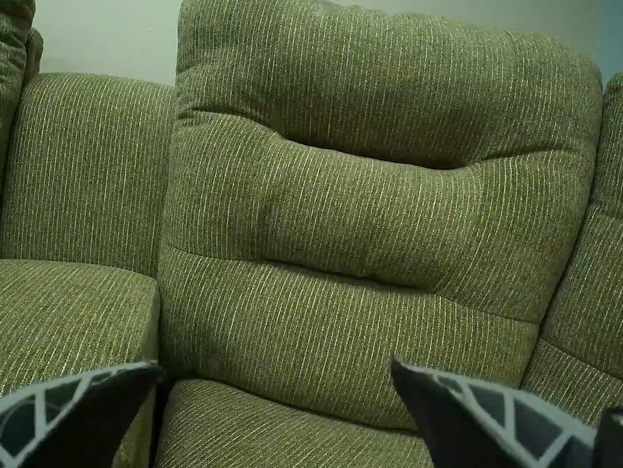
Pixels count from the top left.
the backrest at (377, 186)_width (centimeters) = 62.3
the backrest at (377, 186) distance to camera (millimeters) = 537
